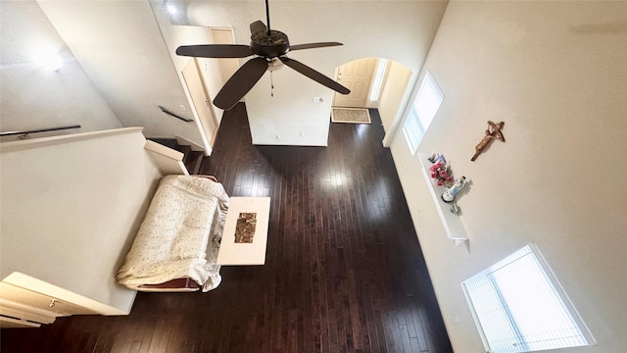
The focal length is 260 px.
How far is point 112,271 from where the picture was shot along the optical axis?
2957mm

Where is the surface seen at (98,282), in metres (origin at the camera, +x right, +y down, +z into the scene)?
(-2.29, 1.13, 2.73)

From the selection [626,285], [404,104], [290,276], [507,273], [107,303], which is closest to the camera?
[626,285]

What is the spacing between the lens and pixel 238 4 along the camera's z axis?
3.39m

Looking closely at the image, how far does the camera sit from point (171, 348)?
3062mm

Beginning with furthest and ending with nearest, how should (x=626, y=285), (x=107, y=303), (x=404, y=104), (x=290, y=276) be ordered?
(x=404, y=104) → (x=290, y=276) → (x=107, y=303) → (x=626, y=285)

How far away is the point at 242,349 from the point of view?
311 cm

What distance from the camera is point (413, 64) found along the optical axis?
4.20 m

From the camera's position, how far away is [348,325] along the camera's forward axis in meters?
3.33

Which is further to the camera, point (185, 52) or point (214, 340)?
point (214, 340)

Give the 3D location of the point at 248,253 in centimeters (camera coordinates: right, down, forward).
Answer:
(-86, 101, 337)

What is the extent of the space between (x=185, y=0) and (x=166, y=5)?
0.28m

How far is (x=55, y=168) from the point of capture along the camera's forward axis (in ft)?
7.84

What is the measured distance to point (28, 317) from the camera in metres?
2.87

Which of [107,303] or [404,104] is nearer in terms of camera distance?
[107,303]

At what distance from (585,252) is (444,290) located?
1949 mm

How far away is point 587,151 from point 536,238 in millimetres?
766

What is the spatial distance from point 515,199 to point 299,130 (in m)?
3.75

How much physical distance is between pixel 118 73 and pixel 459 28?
4825 millimetres

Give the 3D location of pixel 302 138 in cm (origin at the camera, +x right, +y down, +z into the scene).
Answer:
(-23, -79, 535)

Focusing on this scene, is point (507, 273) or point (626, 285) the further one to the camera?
point (507, 273)

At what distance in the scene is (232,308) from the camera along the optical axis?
11.1ft

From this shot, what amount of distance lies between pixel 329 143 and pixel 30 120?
4.53 m
